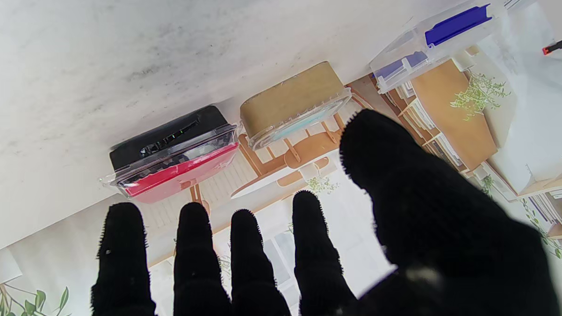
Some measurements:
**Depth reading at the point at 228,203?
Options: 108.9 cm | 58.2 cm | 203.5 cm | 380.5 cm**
58.2 cm

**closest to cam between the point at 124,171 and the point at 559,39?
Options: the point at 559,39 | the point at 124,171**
the point at 124,171

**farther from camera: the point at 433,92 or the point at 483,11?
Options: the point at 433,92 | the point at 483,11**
the point at 433,92

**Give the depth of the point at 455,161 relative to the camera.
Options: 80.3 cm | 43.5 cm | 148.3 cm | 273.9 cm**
80.3 cm

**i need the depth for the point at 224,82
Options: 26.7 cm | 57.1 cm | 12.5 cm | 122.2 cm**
26.7 cm

